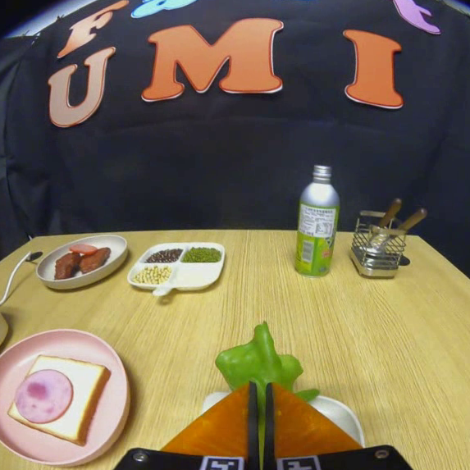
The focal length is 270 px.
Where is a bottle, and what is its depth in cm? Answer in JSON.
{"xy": [317, 222], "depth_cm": 39.9}
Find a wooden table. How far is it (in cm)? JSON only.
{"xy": [427, 347], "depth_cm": 29.0}
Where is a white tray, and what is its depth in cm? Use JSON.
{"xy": [339, 413], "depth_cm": 20.1}
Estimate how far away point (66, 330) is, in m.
0.265
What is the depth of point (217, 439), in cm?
8.4
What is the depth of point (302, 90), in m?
0.503
